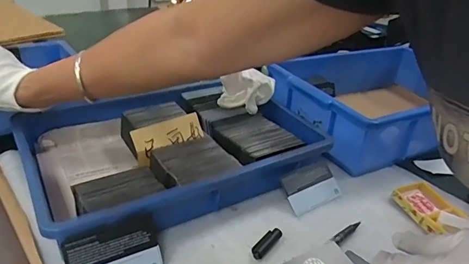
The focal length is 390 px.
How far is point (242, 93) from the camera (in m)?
0.579
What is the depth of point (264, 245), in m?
0.440
